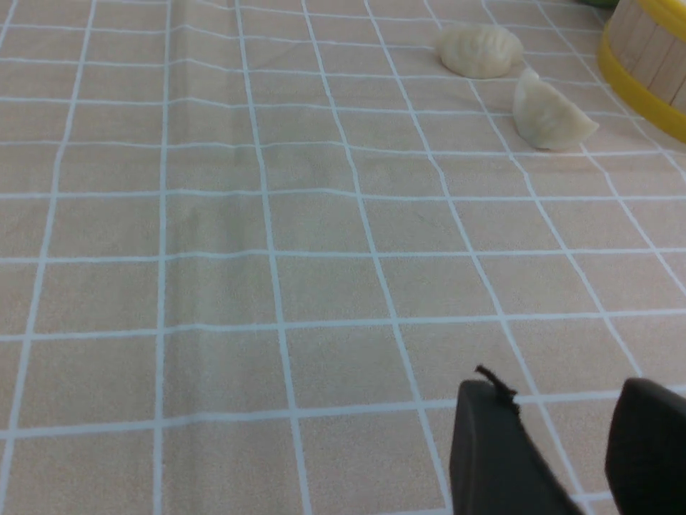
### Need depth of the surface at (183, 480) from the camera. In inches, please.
Around 8 in.

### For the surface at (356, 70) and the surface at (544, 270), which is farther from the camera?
Looks like the surface at (356, 70).

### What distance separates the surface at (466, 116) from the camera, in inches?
15 in.

